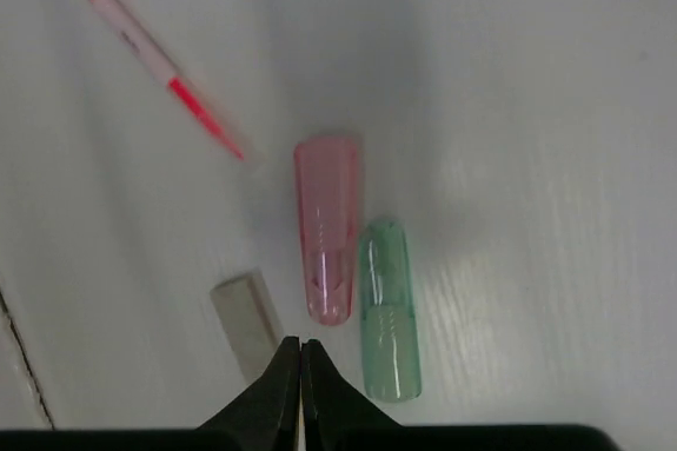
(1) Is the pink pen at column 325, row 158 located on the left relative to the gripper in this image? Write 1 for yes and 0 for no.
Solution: 0
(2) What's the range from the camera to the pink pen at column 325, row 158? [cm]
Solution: 19.5 cm
